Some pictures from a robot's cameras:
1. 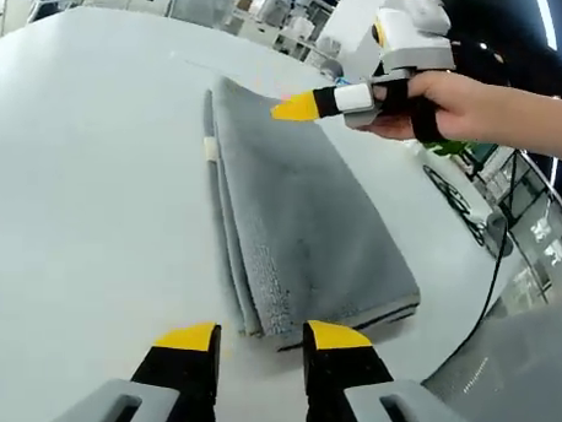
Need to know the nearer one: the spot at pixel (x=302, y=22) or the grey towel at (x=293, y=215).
The grey towel at (x=293, y=215).

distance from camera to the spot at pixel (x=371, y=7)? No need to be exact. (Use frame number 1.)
243 centimetres.

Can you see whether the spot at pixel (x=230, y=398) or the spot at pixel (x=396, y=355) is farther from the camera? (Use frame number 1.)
The spot at pixel (x=396, y=355).

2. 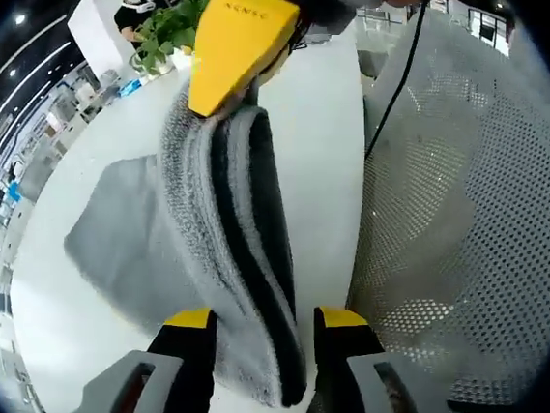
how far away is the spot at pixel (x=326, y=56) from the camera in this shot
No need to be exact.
38 centimetres.

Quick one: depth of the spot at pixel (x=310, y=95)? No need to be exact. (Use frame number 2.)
28 centimetres.

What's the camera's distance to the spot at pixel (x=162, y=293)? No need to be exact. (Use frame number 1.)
14 centimetres.

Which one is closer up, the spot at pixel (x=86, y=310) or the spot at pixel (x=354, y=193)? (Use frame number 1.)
The spot at pixel (x=86, y=310).

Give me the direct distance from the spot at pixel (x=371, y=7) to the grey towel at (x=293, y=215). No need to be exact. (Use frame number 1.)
360 centimetres.

